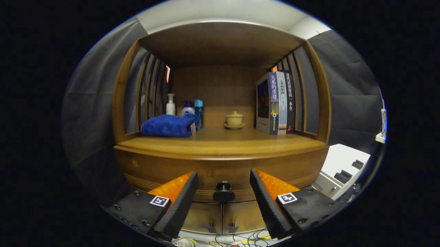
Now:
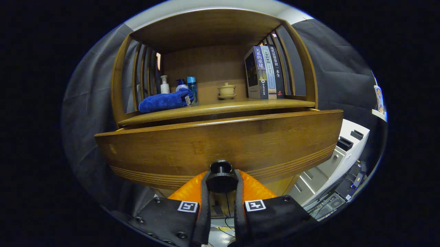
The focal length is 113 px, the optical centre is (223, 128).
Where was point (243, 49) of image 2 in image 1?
[257, 72]
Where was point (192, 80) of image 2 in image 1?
[200, 104]
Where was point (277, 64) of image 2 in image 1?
[291, 95]
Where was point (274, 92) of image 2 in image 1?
[284, 127]
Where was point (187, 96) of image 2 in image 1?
[192, 124]
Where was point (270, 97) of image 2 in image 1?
[279, 133]
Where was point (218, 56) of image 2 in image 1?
[229, 78]
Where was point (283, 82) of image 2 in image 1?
[295, 115]
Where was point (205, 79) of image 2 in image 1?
[213, 103]
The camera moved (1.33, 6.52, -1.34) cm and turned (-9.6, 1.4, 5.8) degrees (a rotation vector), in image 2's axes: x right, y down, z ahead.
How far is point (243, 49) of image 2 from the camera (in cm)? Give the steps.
Same point in image 1: (257, 72)
Lens distortion: too large to triangulate
Depth by eye ≈ 47.9 cm
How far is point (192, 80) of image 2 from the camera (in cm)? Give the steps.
Same point in image 1: (200, 104)
Lens distortion: too large to triangulate
Depth by eye ≈ 47.3 cm
